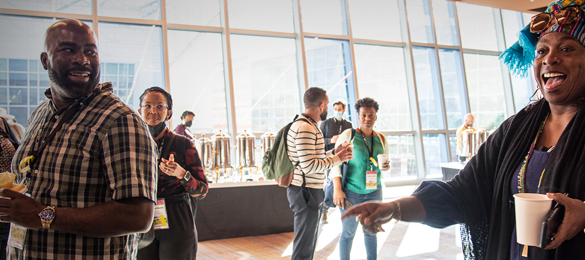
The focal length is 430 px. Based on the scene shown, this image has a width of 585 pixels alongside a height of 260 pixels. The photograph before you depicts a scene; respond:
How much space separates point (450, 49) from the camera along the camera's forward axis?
35.6 ft

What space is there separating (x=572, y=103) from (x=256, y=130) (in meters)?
7.38

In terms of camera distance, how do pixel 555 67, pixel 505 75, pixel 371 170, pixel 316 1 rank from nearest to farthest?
1. pixel 555 67
2. pixel 371 170
3. pixel 316 1
4. pixel 505 75

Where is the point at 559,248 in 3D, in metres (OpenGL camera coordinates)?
(0.69, -0.30, -1.09)

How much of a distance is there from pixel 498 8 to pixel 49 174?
1140cm

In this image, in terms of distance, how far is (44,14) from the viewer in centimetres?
701

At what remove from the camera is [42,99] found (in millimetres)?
7083

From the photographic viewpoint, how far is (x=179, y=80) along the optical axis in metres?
7.84

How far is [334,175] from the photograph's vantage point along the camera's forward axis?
364 centimetres

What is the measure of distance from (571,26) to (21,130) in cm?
425

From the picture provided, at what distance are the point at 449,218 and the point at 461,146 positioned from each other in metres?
6.56

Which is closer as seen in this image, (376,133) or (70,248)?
(70,248)

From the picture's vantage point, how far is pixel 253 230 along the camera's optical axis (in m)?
5.53

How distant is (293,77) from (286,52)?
0.54 m

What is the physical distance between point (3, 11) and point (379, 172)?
6496 millimetres

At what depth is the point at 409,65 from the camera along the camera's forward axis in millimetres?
10267

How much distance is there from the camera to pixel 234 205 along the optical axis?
5429mm

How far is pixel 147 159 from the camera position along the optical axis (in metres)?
1.27

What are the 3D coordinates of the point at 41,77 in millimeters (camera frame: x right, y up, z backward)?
(-4046, 842, -6975)

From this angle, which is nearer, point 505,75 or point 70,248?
point 70,248

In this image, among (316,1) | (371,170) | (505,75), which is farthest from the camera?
(505,75)

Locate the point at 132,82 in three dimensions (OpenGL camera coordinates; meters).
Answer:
(-2.81, 0.84, -7.57)

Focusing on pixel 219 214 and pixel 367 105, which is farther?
pixel 219 214
